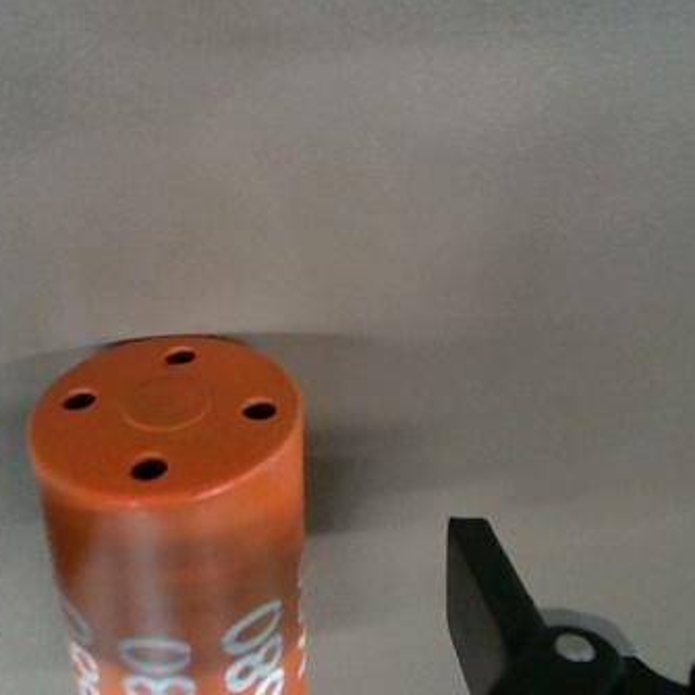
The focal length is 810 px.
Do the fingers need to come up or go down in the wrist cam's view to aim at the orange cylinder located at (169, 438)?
Up, toward the orange cylinder.
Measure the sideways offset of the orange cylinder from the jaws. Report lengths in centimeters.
Approximately 0.6 cm left.
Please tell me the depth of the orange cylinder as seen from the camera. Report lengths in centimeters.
Approximately 12.4 cm.
